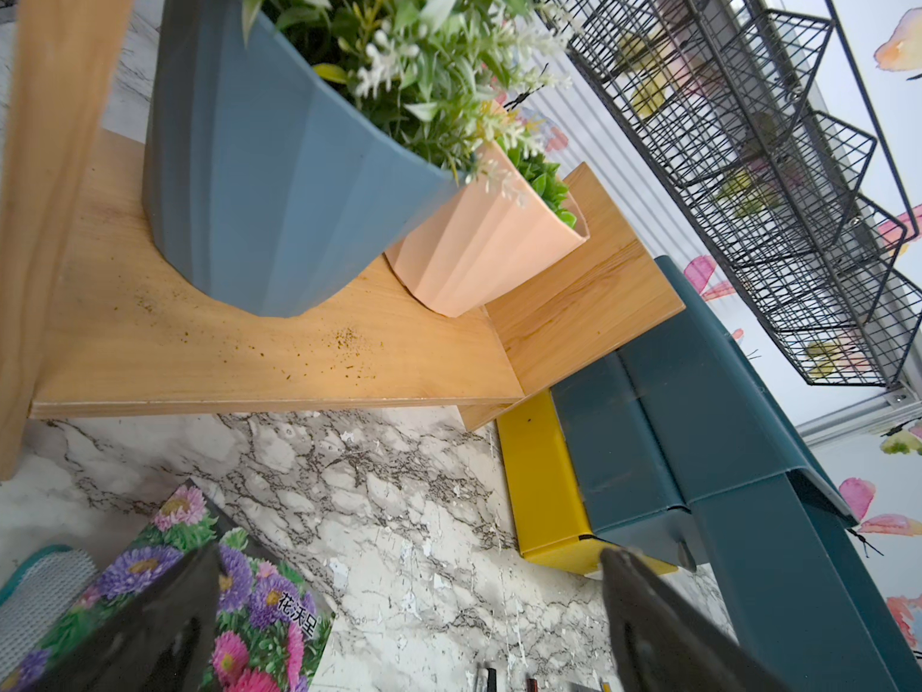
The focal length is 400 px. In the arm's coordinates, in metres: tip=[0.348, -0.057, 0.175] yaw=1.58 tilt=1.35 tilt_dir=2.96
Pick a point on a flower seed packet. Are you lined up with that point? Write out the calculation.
Flower seed packet: pixel (277, 618)
Going straight down, the gripper lands at: (173, 676)
Gap right in the image ≈ 0.037 m
Gap up in the image ≈ 0.023 m
Image right, in the arm's axes = (cos(yaw), sin(yaw)) = (cos(1.58), sin(1.58)) = (-0.009, 1.000)
Image up, in the arm's axes = (-sin(yaw), cos(yaw)) = (-1.000, -0.009)
Move = gap right · image right + gap up · image up = 0.037 · (-0.009, 1.000) + 0.023 · (-1.000, -0.009) = (-0.023, 0.037) m
Target = tip + move = (0.348, -0.057) + (-0.023, 0.037) = (0.325, -0.020) m
Distance to move = √((-0.023)² + 0.037²) = 0.044 m
Lined up (within 0.02 m)? 0.044 ≥ 0.02, so no
